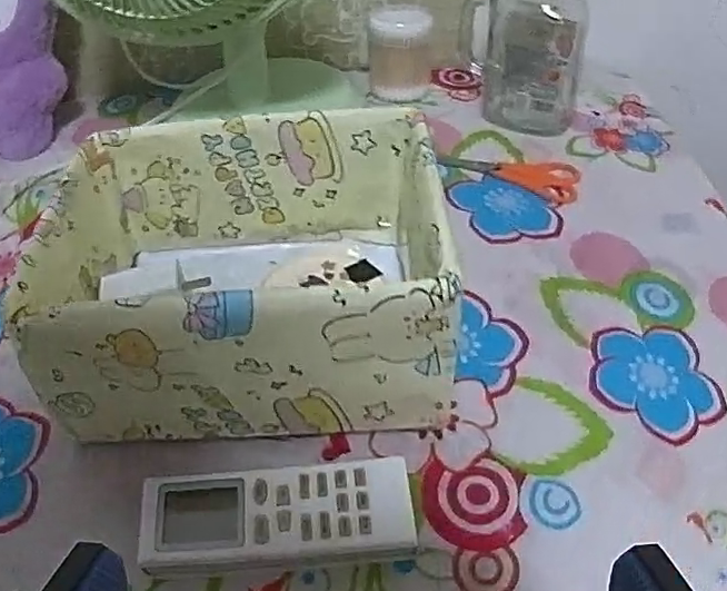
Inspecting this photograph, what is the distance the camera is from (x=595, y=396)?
348 mm

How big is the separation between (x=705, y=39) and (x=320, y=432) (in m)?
0.61

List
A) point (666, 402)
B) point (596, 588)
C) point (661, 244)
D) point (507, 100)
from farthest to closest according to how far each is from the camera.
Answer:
point (507, 100) > point (661, 244) > point (666, 402) > point (596, 588)

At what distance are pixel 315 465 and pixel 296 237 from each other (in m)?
0.16

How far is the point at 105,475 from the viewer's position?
0.32 metres

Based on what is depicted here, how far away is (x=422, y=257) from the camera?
323 mm

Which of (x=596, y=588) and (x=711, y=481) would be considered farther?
(x=711, y=481)

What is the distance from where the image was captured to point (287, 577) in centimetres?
28.1

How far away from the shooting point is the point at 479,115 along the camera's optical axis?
1.891 ft

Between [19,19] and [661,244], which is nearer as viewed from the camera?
[661,244]

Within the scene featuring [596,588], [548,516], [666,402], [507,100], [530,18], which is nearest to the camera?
[596,588]

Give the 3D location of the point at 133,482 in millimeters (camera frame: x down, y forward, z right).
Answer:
(91, 319, -115)

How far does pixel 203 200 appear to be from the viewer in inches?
15.97

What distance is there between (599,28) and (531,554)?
0.55 metres

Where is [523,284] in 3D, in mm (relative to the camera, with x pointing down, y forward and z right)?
(-8, 415, 98)

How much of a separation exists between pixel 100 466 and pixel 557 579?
230 mm

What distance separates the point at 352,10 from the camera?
0.62m

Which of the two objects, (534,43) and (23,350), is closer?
(23,350)

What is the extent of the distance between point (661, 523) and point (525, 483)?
0.231 feet

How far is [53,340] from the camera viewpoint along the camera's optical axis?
0.27 m

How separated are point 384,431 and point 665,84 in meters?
0.56

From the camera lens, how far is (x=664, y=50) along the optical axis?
0.65 meters

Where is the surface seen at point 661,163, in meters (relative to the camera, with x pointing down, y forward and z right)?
(-0.114, 0.523, 0.245)
